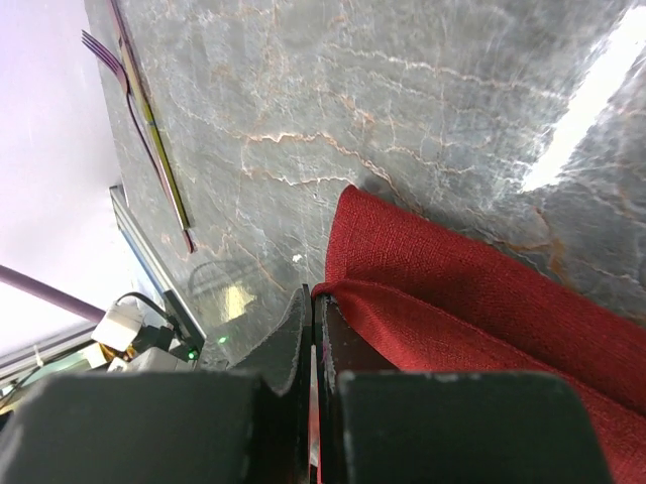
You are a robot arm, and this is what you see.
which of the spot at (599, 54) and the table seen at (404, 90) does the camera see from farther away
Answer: the table seen at (404, 90)
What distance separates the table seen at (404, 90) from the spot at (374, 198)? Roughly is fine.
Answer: 4 centimeters
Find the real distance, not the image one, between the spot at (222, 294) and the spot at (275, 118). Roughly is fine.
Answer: 20 centimeters
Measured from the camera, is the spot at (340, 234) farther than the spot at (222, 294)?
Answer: no
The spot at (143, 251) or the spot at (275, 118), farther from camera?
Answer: the spot at (143, 251)
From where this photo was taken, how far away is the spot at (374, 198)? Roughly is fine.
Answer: 15 centimeters
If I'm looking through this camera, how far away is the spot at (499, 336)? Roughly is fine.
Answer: 12 centimeters
